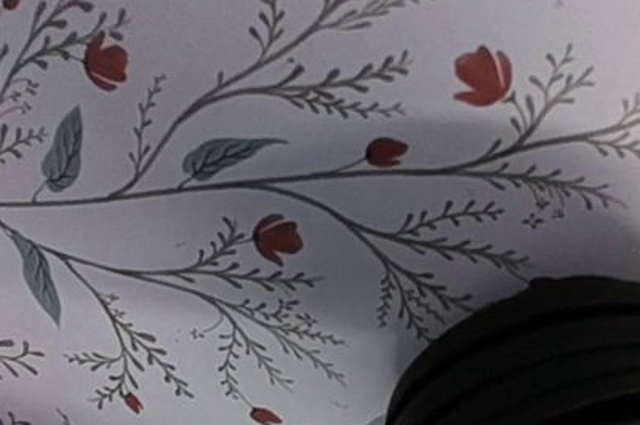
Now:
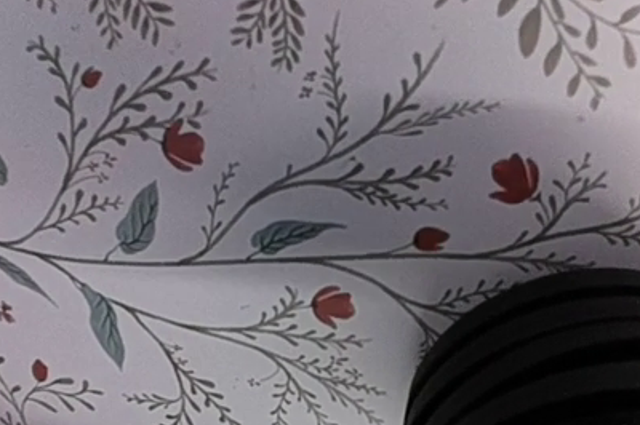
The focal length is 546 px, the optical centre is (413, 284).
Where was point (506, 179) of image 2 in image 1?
[473, 77]
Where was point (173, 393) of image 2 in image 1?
[114, 351]
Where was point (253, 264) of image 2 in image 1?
[186, 193]
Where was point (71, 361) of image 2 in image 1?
[9, 321]
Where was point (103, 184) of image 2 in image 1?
[26, 115]
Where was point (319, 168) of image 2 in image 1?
[253, 74]
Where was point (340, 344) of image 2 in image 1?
[288, 284]
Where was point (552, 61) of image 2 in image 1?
out of view
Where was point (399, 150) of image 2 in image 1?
[344, 48]
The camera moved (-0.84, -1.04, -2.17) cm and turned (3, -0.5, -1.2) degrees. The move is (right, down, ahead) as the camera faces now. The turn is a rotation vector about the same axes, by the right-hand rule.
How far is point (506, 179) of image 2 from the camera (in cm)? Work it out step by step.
Same point in image 1: (473, 77)
Lens distortion: too large to triangulate
Estimated depth ≈ 12.4 cm
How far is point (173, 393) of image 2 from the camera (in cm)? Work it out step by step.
Same point in image 1: (114, 351)
Lens distortion: too large to triangulate
Estimated depth ≈ 16.2 cm
